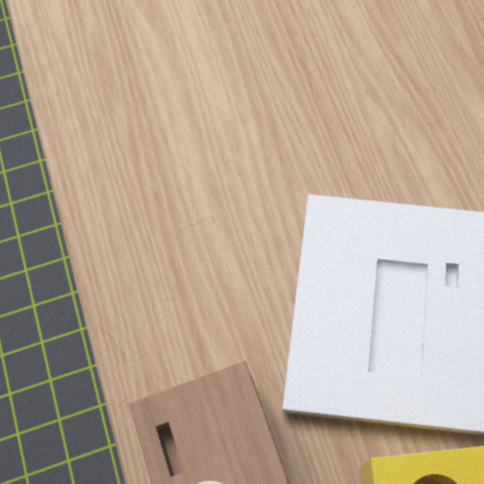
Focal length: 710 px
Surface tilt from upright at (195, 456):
90°
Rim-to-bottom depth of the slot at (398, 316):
0.2 inches
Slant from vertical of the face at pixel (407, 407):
90°
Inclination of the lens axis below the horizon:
69°
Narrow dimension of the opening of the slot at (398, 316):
1.1 inches
